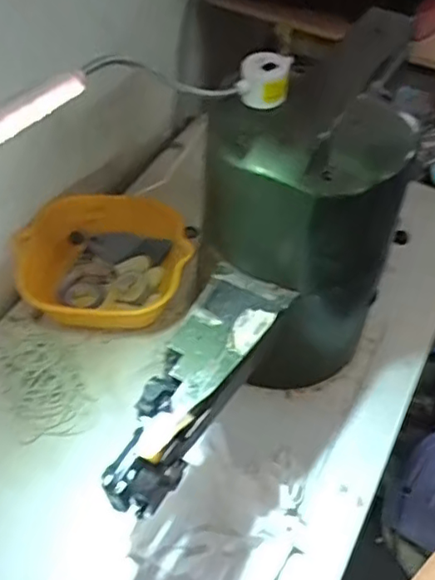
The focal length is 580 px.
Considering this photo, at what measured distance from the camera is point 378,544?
132.0cm

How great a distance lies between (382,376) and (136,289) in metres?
0.35

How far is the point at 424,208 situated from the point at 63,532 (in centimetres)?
76.4

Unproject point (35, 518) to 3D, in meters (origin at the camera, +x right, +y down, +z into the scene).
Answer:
(-0.196, 0.246, 0.614)

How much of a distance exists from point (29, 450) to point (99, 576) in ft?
0.54

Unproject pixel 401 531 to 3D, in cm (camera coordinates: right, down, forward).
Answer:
(42.4, 55.8, 129.9)

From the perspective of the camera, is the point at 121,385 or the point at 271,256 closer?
the point at 271,256

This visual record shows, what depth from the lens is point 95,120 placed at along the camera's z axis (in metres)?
0.96

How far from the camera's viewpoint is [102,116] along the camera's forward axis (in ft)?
3.16

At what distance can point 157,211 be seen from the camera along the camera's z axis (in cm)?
83.0

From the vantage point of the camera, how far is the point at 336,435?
0.69 m

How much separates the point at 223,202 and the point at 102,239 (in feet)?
0.98

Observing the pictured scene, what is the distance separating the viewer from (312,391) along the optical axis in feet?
2.35

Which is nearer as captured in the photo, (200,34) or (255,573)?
(255,573)

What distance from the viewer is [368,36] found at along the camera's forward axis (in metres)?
0.70

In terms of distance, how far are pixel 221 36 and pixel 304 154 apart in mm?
610

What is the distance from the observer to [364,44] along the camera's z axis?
2.327 ft

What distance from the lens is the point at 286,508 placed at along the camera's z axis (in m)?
0.61

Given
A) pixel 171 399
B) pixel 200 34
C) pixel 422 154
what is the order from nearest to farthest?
pixel 171 399, pixel 200 34, pixel 422 154

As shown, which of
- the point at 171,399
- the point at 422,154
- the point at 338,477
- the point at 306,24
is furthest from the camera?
the point at 422,154

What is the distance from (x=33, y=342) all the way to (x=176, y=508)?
29.0 cm

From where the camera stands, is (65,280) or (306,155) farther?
(65,280)

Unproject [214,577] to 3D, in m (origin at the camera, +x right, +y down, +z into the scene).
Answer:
(-0.004, 0.294, 0.577)
